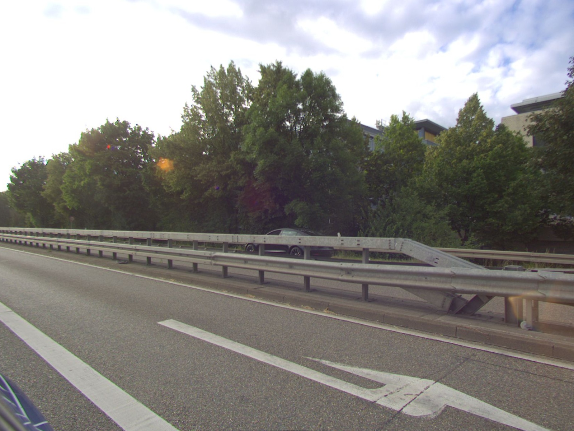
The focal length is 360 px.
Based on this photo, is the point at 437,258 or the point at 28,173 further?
the point at 28,173

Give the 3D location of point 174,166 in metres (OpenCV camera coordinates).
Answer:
(-8.01, -3.35, 25.61)

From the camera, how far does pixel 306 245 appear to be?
683 cm

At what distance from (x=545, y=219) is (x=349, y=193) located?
47.3 feet

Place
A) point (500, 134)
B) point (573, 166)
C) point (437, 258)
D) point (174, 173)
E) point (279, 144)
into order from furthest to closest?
point (174, 173) → point (500, 134) → point (279, 144) → point (573, 166) → point (437, 258)

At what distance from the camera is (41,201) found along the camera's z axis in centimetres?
5852

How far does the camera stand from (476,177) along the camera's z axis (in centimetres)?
2231

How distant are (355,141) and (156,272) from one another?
17469mm

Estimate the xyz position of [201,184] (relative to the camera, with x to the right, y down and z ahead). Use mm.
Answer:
(-6874, -2433, 28902)

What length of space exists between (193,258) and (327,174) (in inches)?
492

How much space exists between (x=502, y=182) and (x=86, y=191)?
134ft

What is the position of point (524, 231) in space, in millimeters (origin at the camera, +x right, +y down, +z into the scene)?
(14855, 956, 22037)

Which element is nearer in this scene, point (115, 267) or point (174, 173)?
point (115, 267)

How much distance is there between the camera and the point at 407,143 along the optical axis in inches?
1248

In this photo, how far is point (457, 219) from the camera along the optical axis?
22589 mm

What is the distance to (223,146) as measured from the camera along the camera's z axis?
96.2ft

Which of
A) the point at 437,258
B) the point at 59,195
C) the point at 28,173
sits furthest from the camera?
the point at 28,173

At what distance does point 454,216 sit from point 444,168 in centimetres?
310

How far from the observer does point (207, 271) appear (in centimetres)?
1029

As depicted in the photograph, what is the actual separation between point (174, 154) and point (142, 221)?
1638 centimetres

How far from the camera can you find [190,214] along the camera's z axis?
1267 inches

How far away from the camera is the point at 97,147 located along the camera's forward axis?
43.2m

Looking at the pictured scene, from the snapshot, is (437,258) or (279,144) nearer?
(437,258)
